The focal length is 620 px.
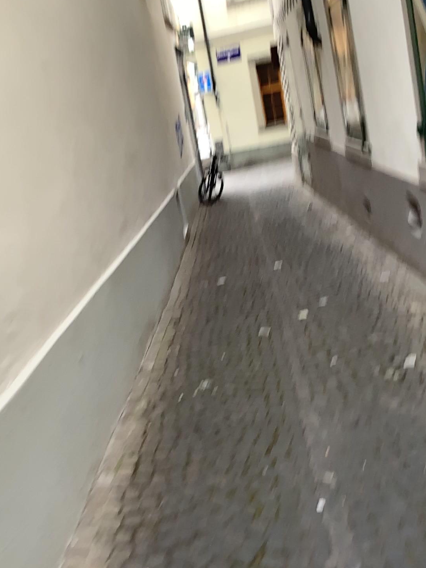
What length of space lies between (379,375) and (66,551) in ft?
6.19

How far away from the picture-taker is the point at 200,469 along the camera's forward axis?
283cm

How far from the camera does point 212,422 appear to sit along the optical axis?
10.7ft

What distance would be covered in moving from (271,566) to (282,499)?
0.38 meters

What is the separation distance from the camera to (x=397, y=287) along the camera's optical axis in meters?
4.82

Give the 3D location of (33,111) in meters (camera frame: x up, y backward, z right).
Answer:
(0.82, -2.92, -0.85)

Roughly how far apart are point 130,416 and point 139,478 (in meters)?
0.64

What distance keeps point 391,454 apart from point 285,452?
465 millimetres

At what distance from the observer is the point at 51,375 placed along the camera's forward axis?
257 cm

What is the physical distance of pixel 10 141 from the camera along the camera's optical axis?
8.47 feet

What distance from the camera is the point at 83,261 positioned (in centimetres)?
341

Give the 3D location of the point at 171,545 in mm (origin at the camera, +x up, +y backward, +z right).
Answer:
(-970, -2338, -154)

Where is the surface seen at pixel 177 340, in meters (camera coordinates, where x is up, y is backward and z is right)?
(-0.41, -4.58, -0.26)

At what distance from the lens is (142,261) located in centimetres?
467

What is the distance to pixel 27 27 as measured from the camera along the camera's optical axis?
118 inches

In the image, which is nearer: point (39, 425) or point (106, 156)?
point (39, 425)

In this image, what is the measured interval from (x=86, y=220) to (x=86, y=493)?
156cm

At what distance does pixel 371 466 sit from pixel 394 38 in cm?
312

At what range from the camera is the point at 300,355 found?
13.0ft
